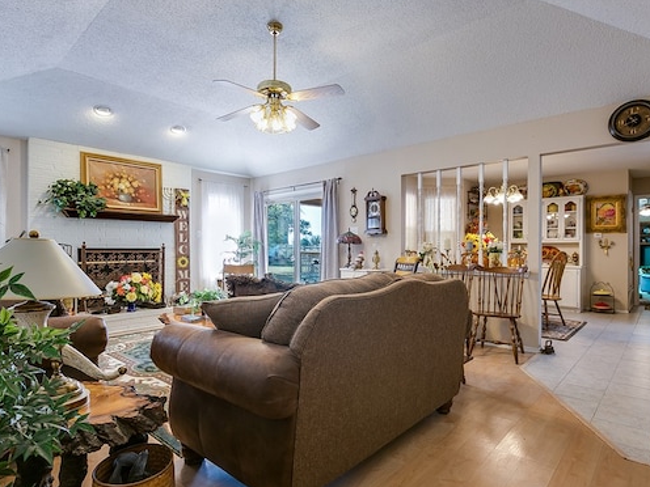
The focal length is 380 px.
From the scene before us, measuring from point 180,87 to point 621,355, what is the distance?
579cm

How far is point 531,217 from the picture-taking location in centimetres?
422

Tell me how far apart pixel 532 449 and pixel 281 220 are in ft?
19.1

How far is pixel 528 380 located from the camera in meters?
3.31

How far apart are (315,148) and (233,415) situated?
4904 mm

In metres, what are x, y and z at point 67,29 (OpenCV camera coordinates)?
(-2.25, -1.87, 3.39)

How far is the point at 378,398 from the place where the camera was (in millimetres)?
1947

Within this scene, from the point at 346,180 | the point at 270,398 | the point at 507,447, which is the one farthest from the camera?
the point at 346,180

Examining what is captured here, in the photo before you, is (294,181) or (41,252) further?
(294,181)

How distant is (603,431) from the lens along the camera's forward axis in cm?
238

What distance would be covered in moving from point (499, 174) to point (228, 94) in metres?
4.97

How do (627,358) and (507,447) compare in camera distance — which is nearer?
(507,447)

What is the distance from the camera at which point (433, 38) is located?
3671mm

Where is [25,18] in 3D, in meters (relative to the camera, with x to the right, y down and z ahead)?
(-2.35, -1.77, 3.05)

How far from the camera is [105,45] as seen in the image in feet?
12.4

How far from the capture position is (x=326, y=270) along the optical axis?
631cm

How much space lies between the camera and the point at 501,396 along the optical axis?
2.98m

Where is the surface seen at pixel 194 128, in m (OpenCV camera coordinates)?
(-1.95, -1.71, 5.76)

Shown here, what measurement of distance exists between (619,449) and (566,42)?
325cm

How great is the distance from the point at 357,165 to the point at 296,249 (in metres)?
2.10

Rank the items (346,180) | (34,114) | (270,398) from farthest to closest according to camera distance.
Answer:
(346,180), (34,114), (270,398)

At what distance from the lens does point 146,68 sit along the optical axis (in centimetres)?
421

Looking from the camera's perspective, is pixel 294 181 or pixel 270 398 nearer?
pixel 270 398
